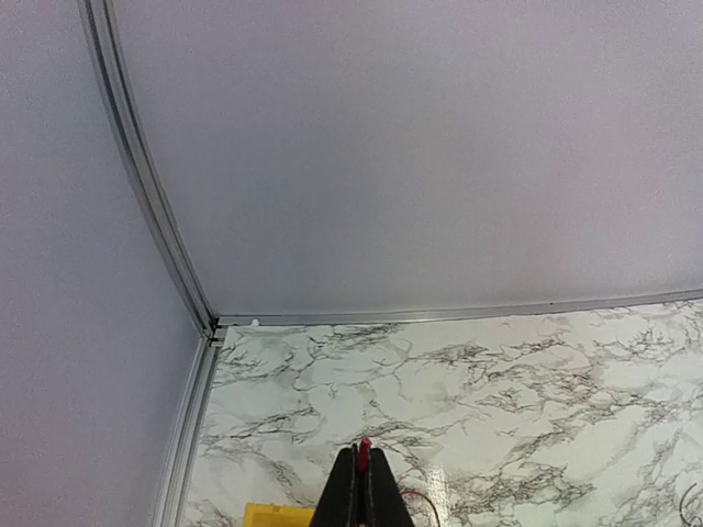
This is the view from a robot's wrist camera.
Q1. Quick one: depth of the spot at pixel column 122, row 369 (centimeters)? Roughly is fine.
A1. 40 centimeters

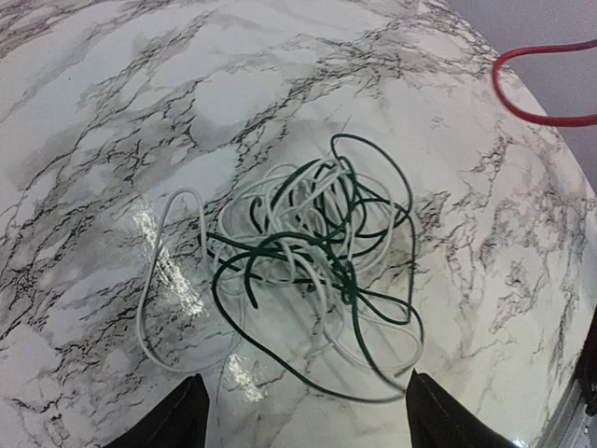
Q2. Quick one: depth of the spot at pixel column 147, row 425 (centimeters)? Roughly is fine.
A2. 6 centimeters

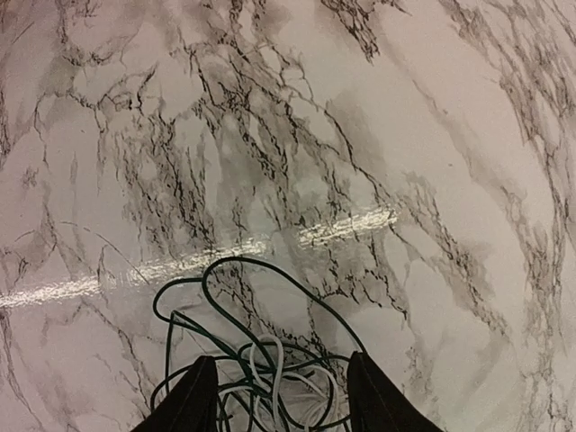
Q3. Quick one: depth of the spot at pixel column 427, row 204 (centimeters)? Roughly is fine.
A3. 16 centimeters

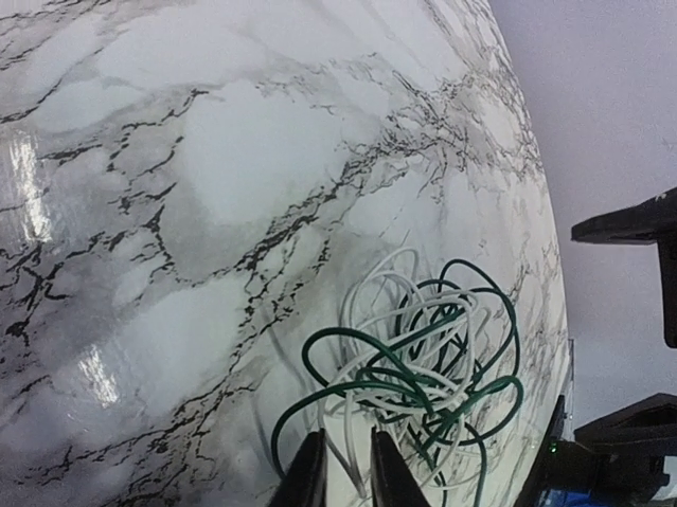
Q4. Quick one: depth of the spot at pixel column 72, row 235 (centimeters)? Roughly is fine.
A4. 7 centimeters

